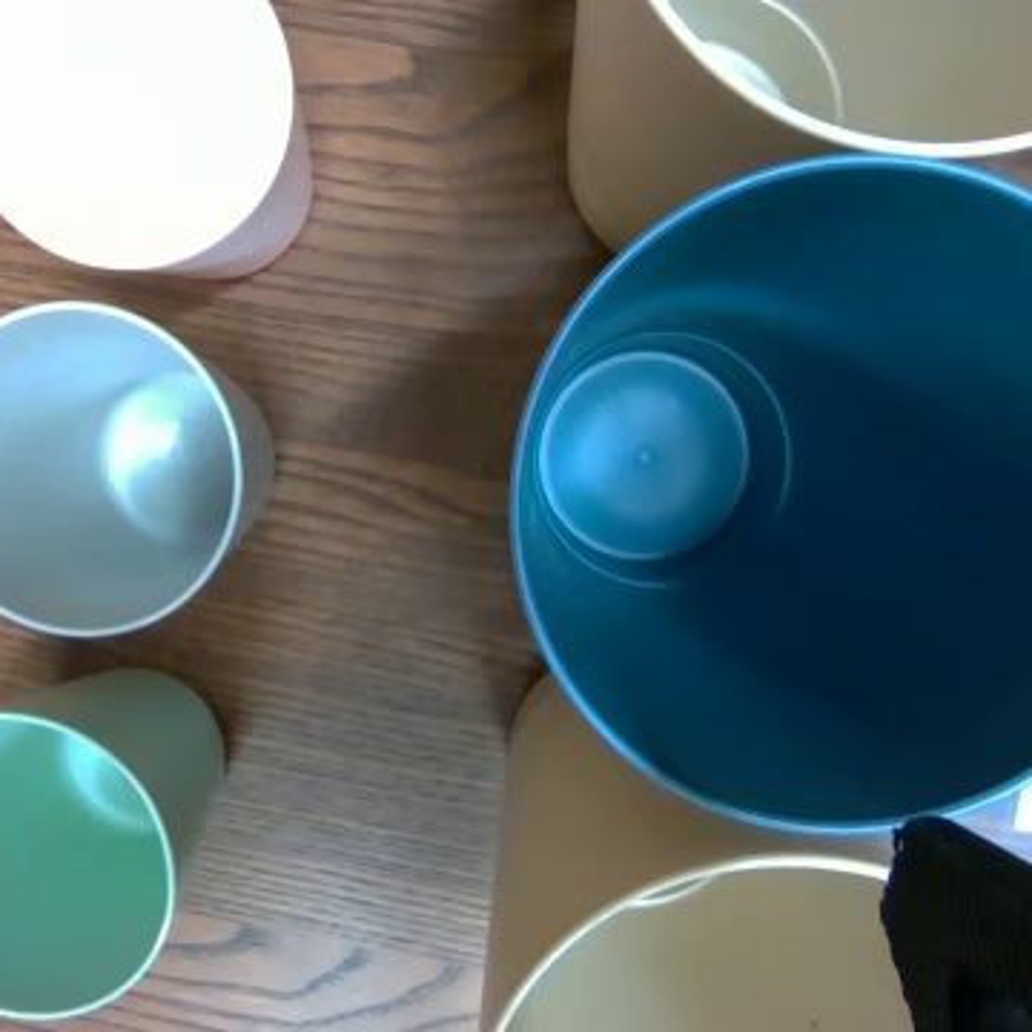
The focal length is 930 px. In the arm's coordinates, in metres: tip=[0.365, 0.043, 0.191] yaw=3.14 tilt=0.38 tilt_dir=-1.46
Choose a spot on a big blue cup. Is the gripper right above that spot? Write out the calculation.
Big blue cup: pixel (858, 477)
Spot straight below the gripper: (466, 577)
Error right in the picture ≈ 0.091 m
Error up in the picture ≈ 0.034 m
Picture right, in the arm's axes = (cos(yaw), sin(yaw)) = (cos(3.14), sin(3.14)) = (-1.000, 0.002)
Picture up, in the arm's axes = (-sin(yaw), cos(yaw)) = (-0.002, -1.000)
Move = error right × picture right + error up × picture up = 0.091 × (-1.000, 0.002) + 0.034 × (-0.002, -1.000) = (-0.091, -0.034) m
Target = tip + move = (0.365, 0.043) + (-0.091, -0.034) = (0.274, 0.009) m
Distance to move = √((-0.091)² + (-0.034)²) = 0.097 m
Lined up (within 0.02 m)? 0.097 ≥ 0.02, so no
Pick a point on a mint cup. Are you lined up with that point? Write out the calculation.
Mint cup: pixel (81, 772)
Spot straight below the gripper: (466, 577)
Error right in the picture ≈ -0.126 m
Error up in the picture ≈ -0.066 m
Picture right, in the arm's axes = (cos(yaw), sin(yaw)) = (cos(3.14), sin(3.14)) = (-1.000, 0.002)
Picture up, in the arm's axes = (-sin(yaw), cos(yaw)) = (-0.002, -1.000)
Move = error right × picture right + error up × picture up = -0.126 × (-1.000, 0.002) + (-0.066) × (-0.002, -1.000) = (0.126, 0.066) m
Target = tip + move = (0.365, 0.043) + (0.126, 0.066) = (0.491, 0.109) m
Distance to move = √(0.126² + 0.066²) = 0.142 m
Lined up (within 0.02 m)? 0.142 ≥ 0.02, so no
